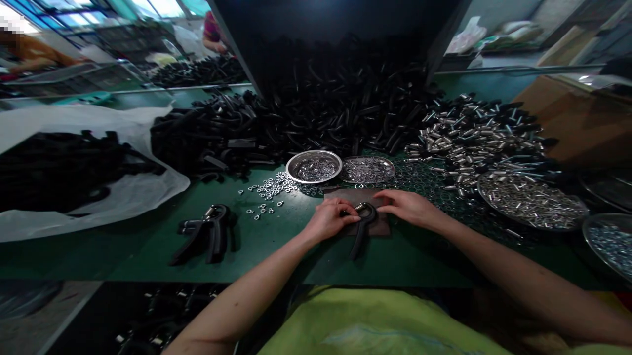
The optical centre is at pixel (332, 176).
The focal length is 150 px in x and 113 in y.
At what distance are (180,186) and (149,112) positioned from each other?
0.321m

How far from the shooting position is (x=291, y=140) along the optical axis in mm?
526

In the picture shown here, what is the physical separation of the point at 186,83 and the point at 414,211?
70.27 inches

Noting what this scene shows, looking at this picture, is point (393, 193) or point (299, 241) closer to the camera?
point (299, 241)

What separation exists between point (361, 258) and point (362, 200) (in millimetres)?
161

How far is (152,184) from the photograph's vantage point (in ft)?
1.641

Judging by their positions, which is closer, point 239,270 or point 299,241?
point 299,241

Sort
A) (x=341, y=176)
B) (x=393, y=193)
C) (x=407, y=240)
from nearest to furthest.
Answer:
(x=393, y=193)
(x=407, y=240)
(x=341, y=176)

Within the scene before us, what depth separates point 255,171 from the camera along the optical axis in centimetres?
51.3

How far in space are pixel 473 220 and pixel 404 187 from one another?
0.172 meters

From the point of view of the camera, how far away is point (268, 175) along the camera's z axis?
19.67 inches

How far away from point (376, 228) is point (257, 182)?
38.5 cm

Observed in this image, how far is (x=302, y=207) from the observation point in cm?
40.8

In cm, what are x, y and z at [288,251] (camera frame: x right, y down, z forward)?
(-7.0, 15.9, 24.6)

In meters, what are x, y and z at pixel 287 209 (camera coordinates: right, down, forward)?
(-0.117, 0.115, 0.407)

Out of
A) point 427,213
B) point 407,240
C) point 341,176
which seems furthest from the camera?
point 341,176

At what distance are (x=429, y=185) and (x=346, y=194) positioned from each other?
232 mm

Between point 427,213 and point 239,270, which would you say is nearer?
point 427,213

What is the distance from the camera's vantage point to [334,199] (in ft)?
1.117

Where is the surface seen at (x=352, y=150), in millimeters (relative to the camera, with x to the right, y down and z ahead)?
(67, -116, 511)

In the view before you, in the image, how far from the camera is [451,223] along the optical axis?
0.771 feet

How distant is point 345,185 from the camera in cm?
44.0

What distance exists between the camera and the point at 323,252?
32.3 centimetres
